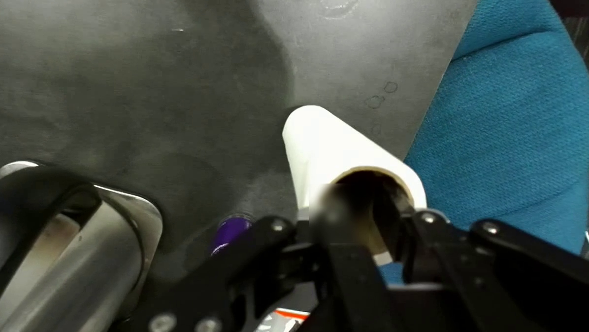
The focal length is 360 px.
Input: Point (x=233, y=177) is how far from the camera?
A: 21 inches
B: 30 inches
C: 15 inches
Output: C
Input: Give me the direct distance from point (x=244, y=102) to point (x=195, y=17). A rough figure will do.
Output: 3 inches
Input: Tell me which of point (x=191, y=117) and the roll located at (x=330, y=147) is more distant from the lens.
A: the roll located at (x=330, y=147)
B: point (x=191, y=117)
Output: B
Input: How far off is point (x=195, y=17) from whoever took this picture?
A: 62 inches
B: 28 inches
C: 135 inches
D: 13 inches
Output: D
